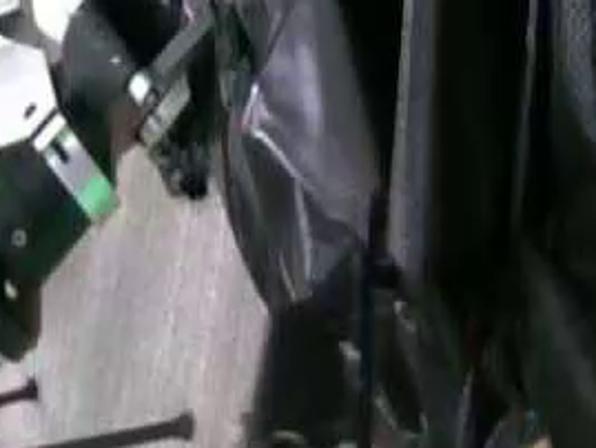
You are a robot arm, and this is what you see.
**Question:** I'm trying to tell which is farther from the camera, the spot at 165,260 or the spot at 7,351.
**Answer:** The spot at 165,260 is further away.

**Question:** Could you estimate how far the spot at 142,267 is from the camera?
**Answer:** Approximately 128.1cm.

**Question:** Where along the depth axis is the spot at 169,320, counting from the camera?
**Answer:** 117.7cm or so.

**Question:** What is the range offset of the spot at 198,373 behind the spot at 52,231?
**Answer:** Around 78.8cm deeper.

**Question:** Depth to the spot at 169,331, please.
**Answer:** It's roughly 117.4cm from the lens.

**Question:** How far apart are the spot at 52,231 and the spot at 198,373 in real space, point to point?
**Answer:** About 80.7cm apart.

